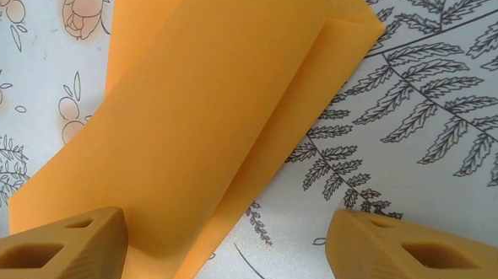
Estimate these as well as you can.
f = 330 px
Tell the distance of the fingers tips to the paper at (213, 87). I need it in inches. 1.6in
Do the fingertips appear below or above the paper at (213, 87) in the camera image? below
